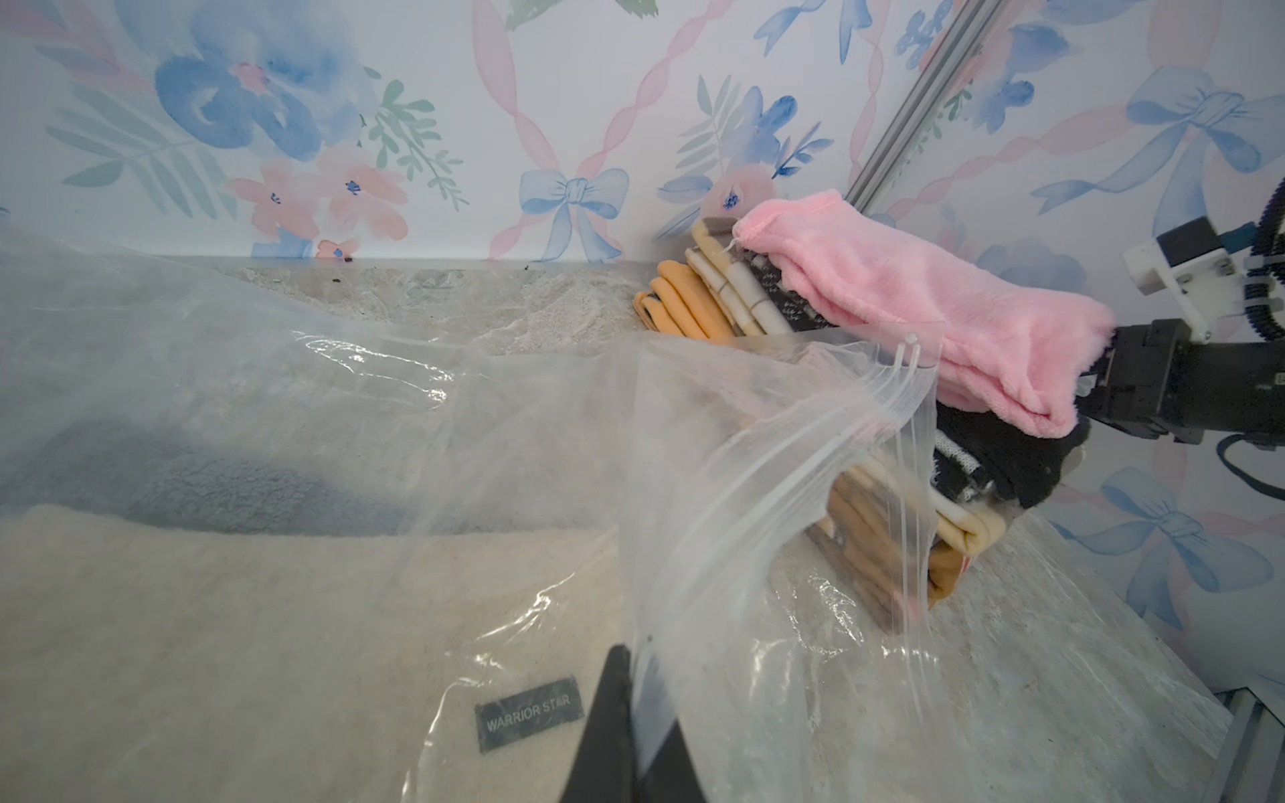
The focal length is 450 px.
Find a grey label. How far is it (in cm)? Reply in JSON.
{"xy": [515, 717], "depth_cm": 20.8}
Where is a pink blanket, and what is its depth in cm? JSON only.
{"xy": [1024, 338], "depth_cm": 34.9}
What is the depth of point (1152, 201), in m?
0.501
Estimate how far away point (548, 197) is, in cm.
54.4
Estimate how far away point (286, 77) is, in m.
0.371
